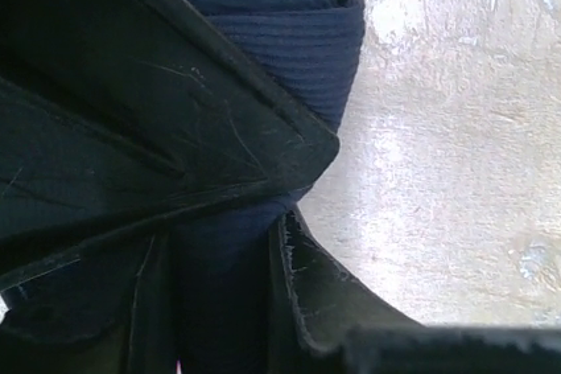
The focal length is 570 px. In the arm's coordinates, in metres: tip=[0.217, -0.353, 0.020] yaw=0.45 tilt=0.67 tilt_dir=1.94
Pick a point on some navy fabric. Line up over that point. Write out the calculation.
Navy fabric: at (285, 15)
Spot straight below the gripper: (228, 198)
Offset right in the image ≈ 0.011 m
Offset up in the image ≈ 0.047 m
Image right, in the arm's axes = (cos(yaw), sin(yaw)) = (cos(0.45), sin(0.45)) = (0.900, 0.435)
Image up, in the arm's axes = (-sin(yaw), cos(yaw)) = (-0.435, 0.900)
Move = offset right * image right + offset up * image up = 0.011 * (0.900, 0.435) + 0.047 * (-0.435, 0.900) = (-0.011, 0.047) m
Goal = tip + move = (0.217, -0.353) + (-0.011, 0.047) = (0.206, -0.306) m
Distance to move = sqrt((-0.011)^2 + 0.047^2) = 0.048 m
Lined up already (within 0.02 m)? 0.048 >= 0.02, so no
